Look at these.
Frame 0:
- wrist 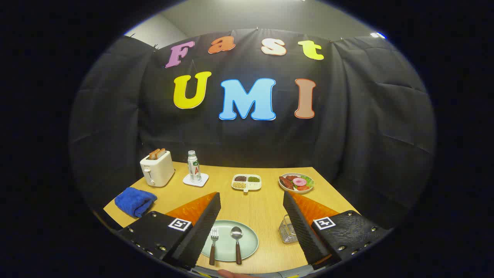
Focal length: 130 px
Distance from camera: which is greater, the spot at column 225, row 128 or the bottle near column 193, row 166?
The spot at column 225, row 128 sits farther back.
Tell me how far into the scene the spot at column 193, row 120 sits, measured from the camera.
The spot at column 193, row 120 sits about 83cm away.
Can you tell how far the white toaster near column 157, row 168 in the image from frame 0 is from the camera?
52cm.
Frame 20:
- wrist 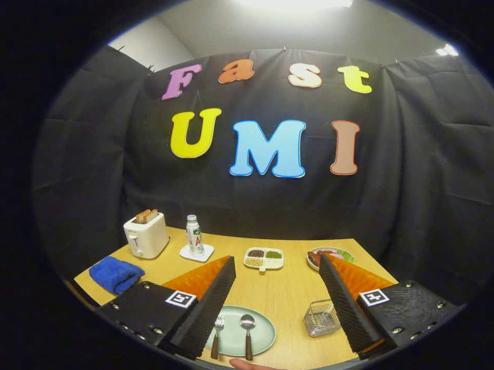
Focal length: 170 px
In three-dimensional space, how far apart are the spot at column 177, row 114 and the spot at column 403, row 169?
Around 142cm, point to point.
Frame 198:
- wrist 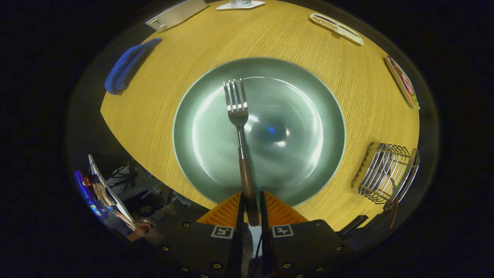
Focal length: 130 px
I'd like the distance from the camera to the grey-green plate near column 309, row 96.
About 14cm from the camera.
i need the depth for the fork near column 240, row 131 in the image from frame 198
The fork near column 240, row 131 in the image from frame 198 sits about 15cm away.
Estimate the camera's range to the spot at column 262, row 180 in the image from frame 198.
16cm from the camera.
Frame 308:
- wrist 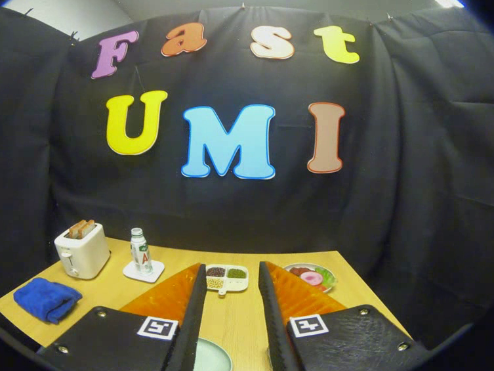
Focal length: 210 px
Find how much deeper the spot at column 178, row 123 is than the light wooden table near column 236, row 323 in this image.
The spot at column 178, row 123 is 37cm farther back.
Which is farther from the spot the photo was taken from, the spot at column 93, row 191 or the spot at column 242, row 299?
The spot at column 93, row 191 is more distant.
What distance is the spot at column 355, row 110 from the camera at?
About 80cm.
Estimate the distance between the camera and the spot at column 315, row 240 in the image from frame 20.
It's 80cm away.
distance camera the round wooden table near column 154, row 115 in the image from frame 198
About 17cm.
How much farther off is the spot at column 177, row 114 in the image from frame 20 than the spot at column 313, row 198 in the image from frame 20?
It's 14cm farther away.
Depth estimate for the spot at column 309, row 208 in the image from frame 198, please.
Its depth is about 16cm.
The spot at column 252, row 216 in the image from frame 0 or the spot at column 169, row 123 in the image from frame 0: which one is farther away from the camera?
The spot at column 169, row 123 in the image from frame 0, I'd say.
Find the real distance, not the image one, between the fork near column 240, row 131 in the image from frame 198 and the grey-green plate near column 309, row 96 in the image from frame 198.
It's about 10cm.
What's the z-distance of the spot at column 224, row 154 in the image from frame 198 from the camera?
The depth is 16cm.
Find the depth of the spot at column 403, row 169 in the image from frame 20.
Somewhere near 66cm.
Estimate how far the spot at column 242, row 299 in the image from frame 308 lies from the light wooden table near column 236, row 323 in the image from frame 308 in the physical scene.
About 12cm apart.
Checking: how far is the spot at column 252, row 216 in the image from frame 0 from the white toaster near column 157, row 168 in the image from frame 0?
Approximately 54cm.
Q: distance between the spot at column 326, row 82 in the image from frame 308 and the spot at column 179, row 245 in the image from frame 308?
Estimated: 105cm.
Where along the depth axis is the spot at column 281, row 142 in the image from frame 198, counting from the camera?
Its depth is about 15cm.
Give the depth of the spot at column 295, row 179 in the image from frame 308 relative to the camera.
It's 84cm away.
